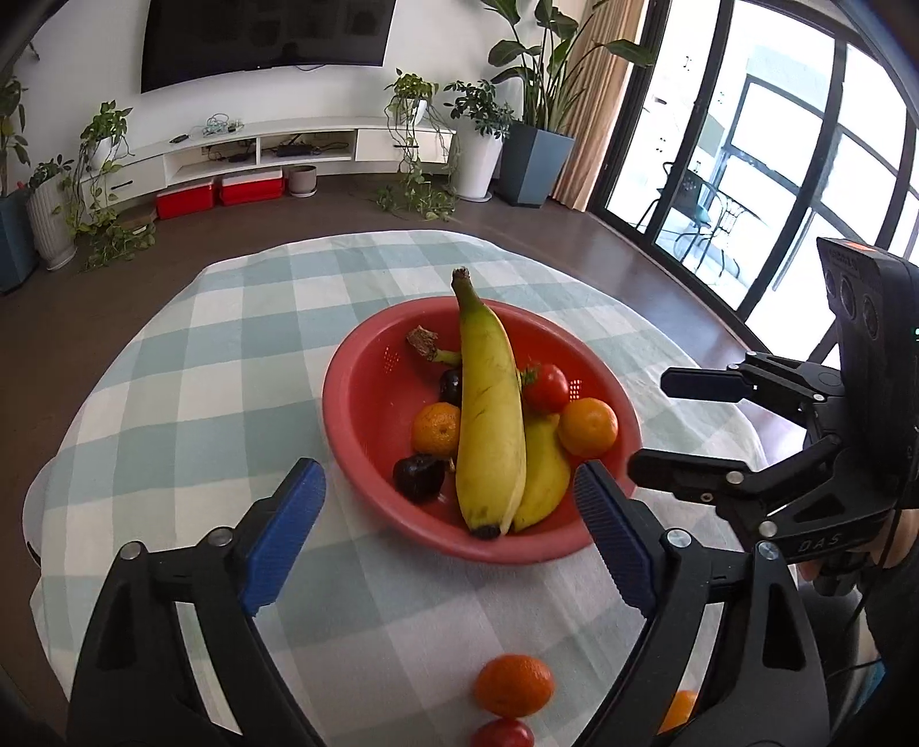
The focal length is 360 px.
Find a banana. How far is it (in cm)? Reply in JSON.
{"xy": [493, 450], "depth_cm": 16.7}
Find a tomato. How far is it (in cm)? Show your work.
Position in the image: (544, 382)
Endpoints: (546, 364), (546, 413)
Apparent size = 413 - 364 = 49 px
Actual size ~ 3.2 cm
Depth = focal length * actual size / apparent size = 360 * 3.2 / 49 = 23.5 cm
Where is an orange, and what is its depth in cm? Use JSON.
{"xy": [589, 426], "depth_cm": 19.9}
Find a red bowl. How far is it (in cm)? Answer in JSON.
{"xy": [378, 382], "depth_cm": 23.4}
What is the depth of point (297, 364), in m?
0.265
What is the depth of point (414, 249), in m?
0.429
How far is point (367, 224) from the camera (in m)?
1.499
